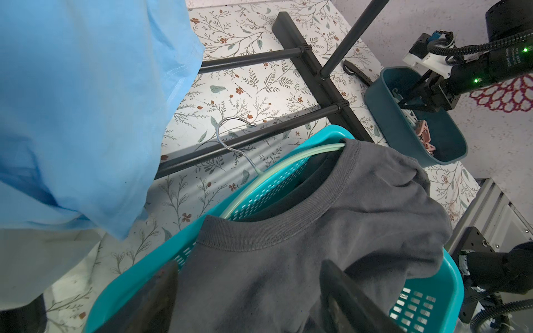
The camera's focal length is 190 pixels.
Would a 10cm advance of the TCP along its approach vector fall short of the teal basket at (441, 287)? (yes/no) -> No
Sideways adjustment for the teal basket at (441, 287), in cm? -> 24.6cm right
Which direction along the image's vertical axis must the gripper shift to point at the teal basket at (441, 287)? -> Down
